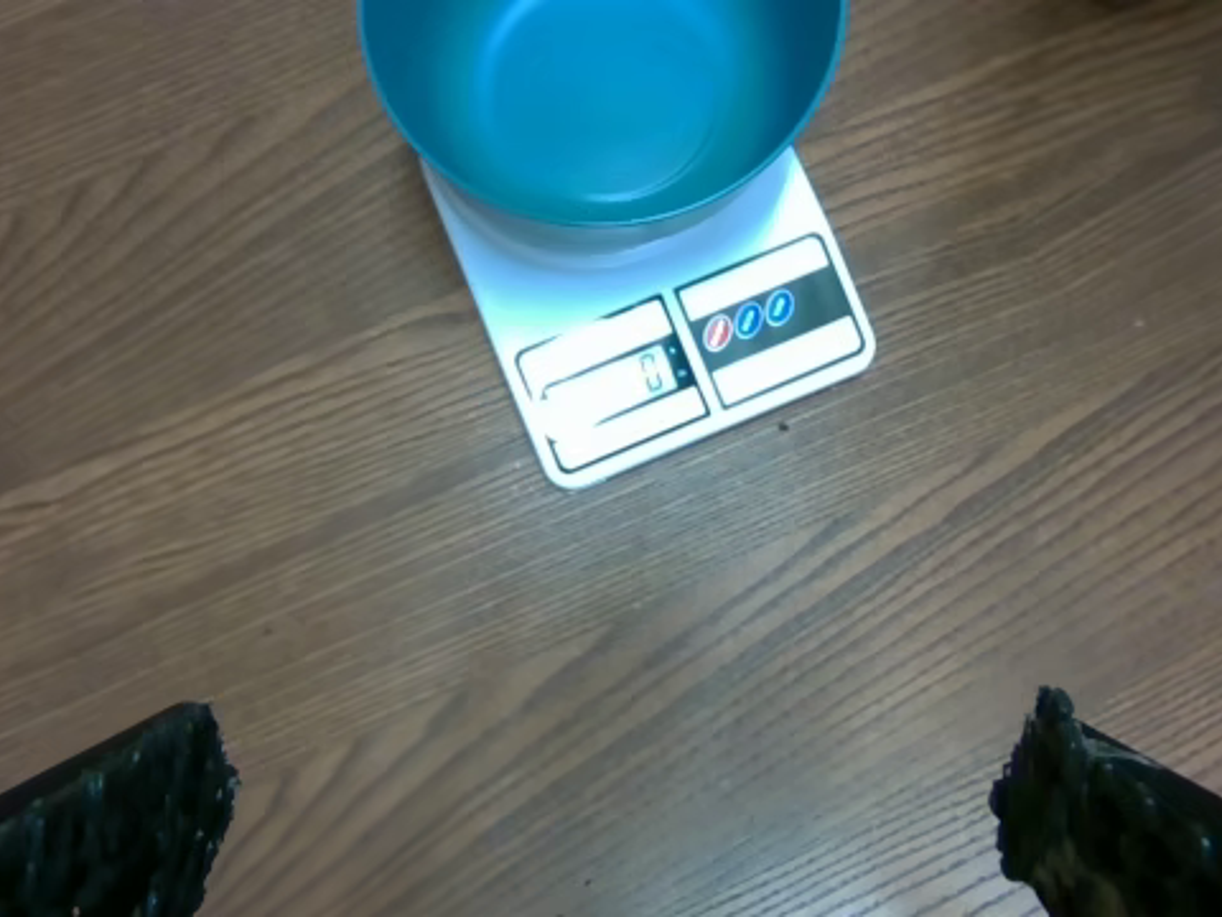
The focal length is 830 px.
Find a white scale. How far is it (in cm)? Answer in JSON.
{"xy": [668, 332], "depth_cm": 35.0}
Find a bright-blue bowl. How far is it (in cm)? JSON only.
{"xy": [599, 110], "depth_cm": 34.2}
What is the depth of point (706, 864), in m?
0.343
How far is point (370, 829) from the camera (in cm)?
34.4
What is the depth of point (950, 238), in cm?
37.6
